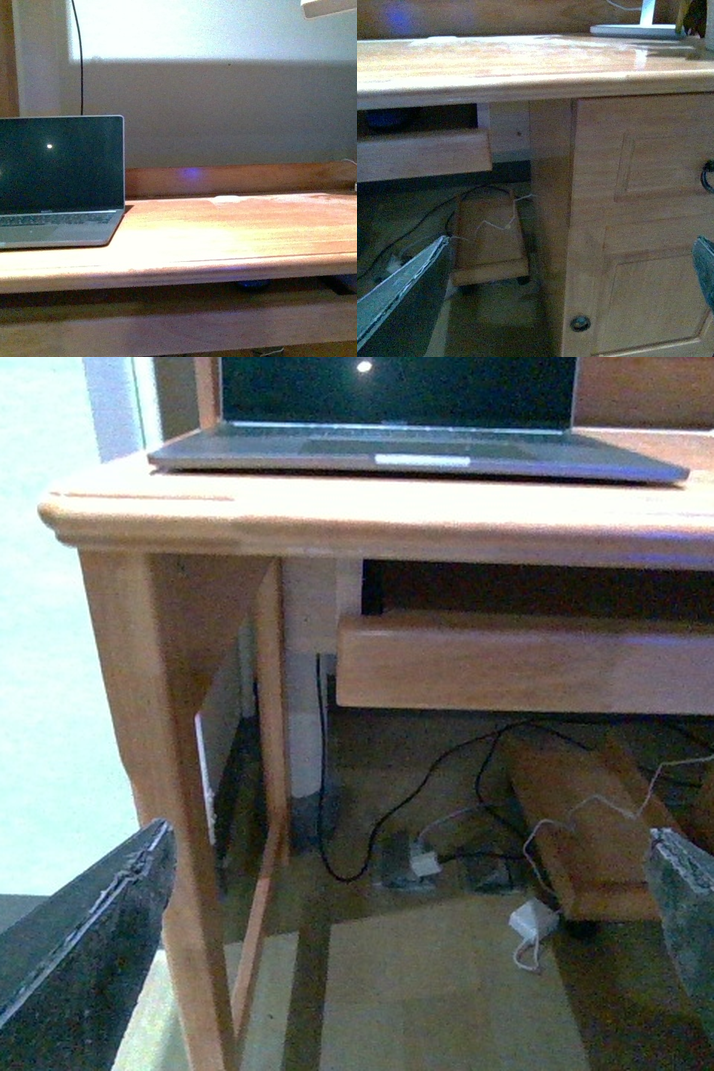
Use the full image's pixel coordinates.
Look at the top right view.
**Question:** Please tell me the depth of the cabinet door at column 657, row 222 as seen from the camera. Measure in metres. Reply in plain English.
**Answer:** The estimated depth of the cabinet door at column 657, row 222 from the camera is 0.448 metres.

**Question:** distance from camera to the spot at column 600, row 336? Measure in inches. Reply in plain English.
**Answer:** The camera sees the spot at column 600, row 336 at a depth of 23.9 inches.

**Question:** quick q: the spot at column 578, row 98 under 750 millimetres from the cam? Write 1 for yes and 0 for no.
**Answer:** 1

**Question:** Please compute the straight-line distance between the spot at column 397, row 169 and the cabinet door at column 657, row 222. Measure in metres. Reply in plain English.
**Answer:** The cabinet door at column 657, row 222 lies at a distance from the spot at column 397, row 169 of about 0.368 metres.

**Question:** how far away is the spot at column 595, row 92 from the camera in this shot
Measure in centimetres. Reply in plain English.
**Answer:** Looking through the camera, the spot at column 595, row 92 is about 31.6 centimetres away.

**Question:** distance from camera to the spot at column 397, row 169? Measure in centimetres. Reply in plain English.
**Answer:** Looking through the camera, the spot at column 397, row 169 is about 33.2 centimetres away.

